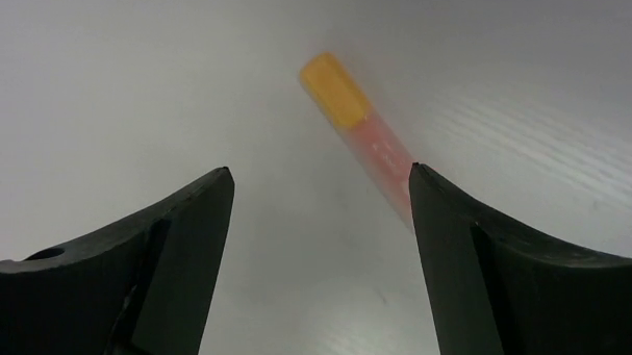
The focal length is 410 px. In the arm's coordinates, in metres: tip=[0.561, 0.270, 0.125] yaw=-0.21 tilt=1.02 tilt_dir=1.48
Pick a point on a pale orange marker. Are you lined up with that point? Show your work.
Pale orange marker: pixel (329, 83)
Spot straight below the gripper: (357, 174)
Offset right in the picture ≈ -0.014 m
Offset up in the picture ≈ 0.050 m
Picture right, in the arm's axes = (cos(yaw), sin(yaw)) = (cos(-0.21), sin(-0.21)) = (0.978, -0.208)
Picture up, in the arm's axes = (-sin(yaw), cos(yaw)) = (0.208, 0.978)
Move = offset right × picture right + offset up × picture up = -0.014 × (0.978, -0.208) + 0.050 × (0.208, 0.978) = (-0.003, 0.052) m
New position = tip + move = (0.561, 0.270) + (-0.003, 0.052) = (0.558, 0.322) m
Distance to move = √((-0.003)² + 0.052²) = 0.052 m
Lined up (within 0.02 m)? 0.052 ≥ 0.02, so no
